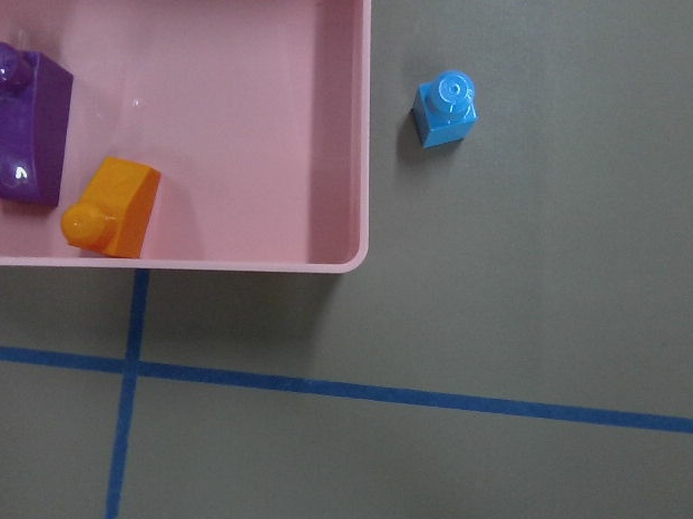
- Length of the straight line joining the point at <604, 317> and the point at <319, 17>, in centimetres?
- 29cm
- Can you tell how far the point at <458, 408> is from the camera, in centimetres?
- Its depth is about 35cm.
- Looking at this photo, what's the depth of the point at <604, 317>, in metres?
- Roughly 0.35m.
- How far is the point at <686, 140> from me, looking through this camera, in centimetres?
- 36cm or so.
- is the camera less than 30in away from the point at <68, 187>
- Yes.
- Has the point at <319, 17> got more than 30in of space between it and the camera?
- No.
